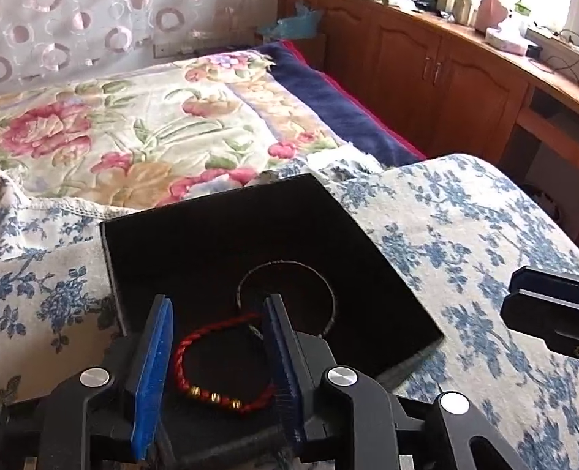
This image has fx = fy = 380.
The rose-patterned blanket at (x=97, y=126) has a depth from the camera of 33.7 inches.
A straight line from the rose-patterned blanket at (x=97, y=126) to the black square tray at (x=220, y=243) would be 32.8 inches long.
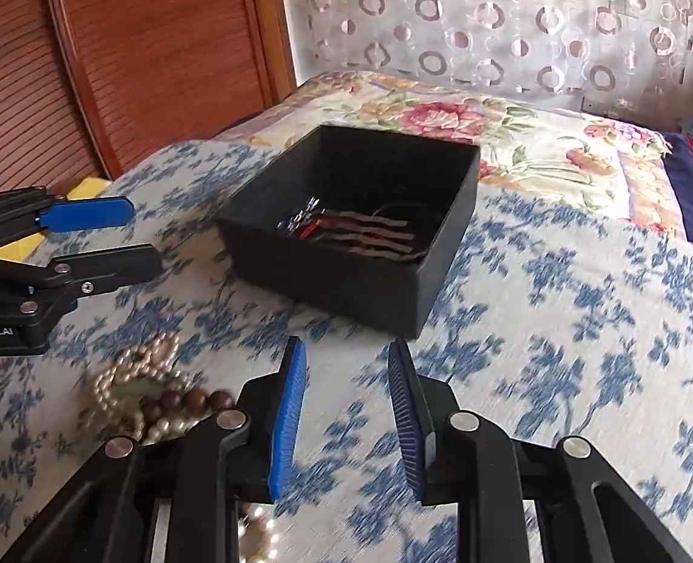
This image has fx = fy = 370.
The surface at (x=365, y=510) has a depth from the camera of 5.5 inches.
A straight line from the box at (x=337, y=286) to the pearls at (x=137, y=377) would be 5.1 inches long.
